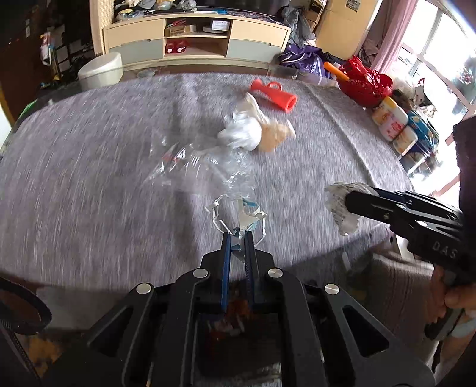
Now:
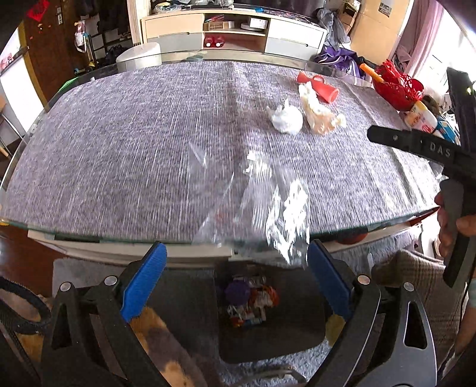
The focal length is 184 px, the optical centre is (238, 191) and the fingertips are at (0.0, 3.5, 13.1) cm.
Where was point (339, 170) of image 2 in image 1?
[294, 192]
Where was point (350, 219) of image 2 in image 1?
[306, 247]
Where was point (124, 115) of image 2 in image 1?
[72, 151]
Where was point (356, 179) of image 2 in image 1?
[314, 200]
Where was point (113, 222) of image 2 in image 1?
[72, 271]
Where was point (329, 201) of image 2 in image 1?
[281, 230]
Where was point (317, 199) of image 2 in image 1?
[268, 229]
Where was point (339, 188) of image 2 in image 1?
[293, 214]
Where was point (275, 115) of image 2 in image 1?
[220, 136]
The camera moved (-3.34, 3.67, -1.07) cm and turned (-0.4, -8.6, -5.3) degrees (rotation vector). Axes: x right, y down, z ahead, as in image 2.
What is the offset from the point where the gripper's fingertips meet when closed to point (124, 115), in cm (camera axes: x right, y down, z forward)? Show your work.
Match in image 1: (72, 151)
Lens distortion: noticeable, but triangulation still works here
Corrected for the turn = (72, 151) rotated by (0.4, 8.6, 5.3) degrees = (120, 142)
Parallax in y = 142 - 115 = 27 px
Pixels from centre = 142 - 191 = -49 px
Depth = (focal length * move down - pixels from centre * move ahead) / parallax = (184 * 3.67 - (-49) * (-1.07)) / 27 = (675.28 - 52.43) / 27 = 622.85 / 27 = 23.1 cm
Right of the camera: about -18.2 cm
Down from the camera: about -12.0 cm
From the fingertips = (right, down, depth) - fingertips = (-18.2, -12.0, 23.1) - (0.0, 3.5, 13.1) = (-18.2, -15.5, 10.0) cm
Would closing now pinch that exact spot? no
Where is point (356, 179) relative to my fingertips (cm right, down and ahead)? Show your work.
Match in image 1: (314, 200)
Lens distortion: too large to triangulate
Depth: about 21.5 cm
Right of the camera: about 16.1 cm
Down from the camera: about -1.6 cm
From the fingertips = (right, down, depth) - fingertips = (16.1, -1.6, 21.5) - (0.0, 3.5, 13.1) = (16.1, -5.1, 8.4) cm
Would closing now pinch that exact spot? no
